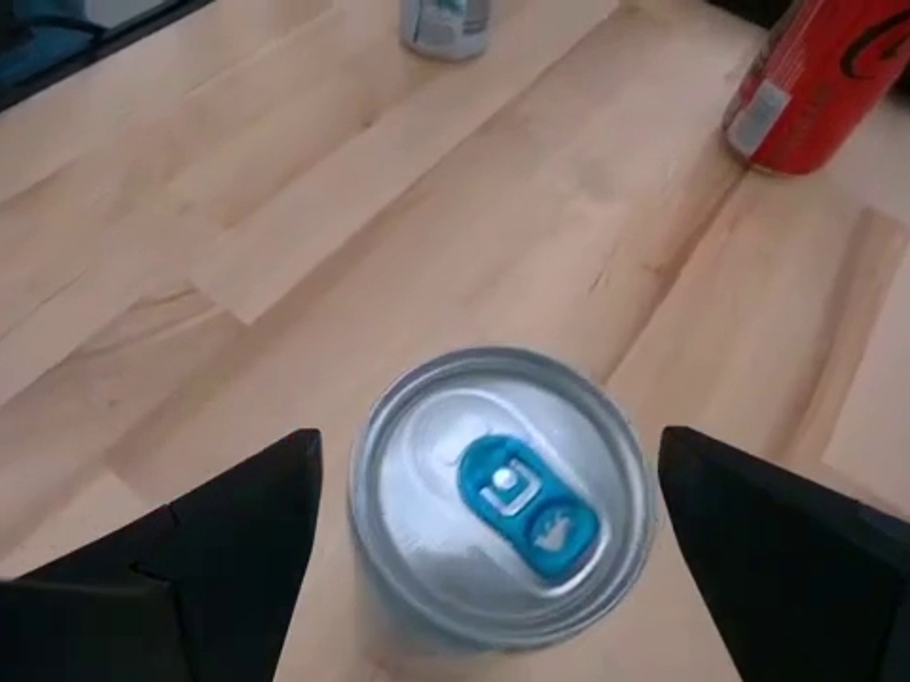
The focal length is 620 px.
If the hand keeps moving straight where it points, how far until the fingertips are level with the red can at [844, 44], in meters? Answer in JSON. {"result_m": 0.223}
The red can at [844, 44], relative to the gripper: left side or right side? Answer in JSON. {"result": "right"}
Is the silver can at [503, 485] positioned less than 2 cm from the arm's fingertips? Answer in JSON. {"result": true}
